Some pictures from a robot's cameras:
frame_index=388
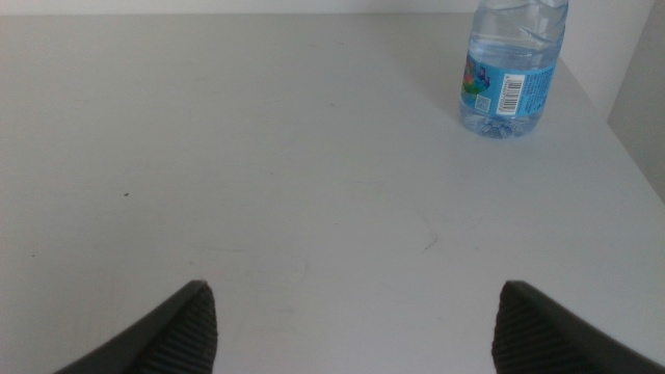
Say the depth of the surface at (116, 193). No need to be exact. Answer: 336 millimeters
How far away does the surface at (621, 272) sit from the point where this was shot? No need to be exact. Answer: 277 millimeters
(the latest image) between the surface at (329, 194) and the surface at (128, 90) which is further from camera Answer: The surface at (128, 90)
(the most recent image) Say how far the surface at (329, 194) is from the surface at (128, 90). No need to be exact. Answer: 242 millimeters
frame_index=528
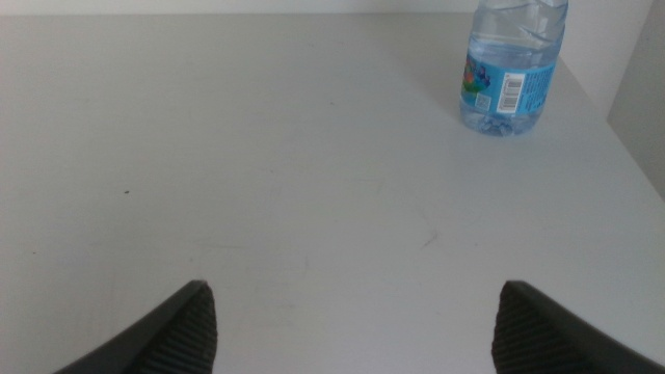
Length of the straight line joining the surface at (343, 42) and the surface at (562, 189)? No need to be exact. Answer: 292 millimeters
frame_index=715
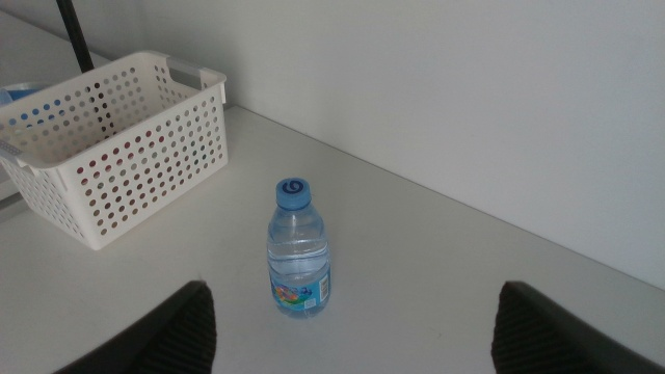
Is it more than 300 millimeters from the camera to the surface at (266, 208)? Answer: Yes
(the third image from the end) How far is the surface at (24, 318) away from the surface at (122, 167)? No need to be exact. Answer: 132 millimeters
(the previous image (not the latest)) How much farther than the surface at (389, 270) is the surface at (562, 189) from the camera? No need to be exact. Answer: 52 millimeters
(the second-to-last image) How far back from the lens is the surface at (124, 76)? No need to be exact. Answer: 468 millimeters
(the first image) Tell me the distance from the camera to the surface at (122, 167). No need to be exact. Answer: 358 millimeters
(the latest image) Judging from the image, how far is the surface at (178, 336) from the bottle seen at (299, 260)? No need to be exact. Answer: 360 millimeters
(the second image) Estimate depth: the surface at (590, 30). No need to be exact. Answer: 583 millimeters
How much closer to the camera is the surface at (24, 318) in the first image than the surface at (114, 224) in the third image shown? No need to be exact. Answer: 335 millimeters
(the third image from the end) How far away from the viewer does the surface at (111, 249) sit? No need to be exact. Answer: 296 millimeters
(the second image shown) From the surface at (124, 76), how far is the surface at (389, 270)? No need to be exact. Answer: 343 millimeters
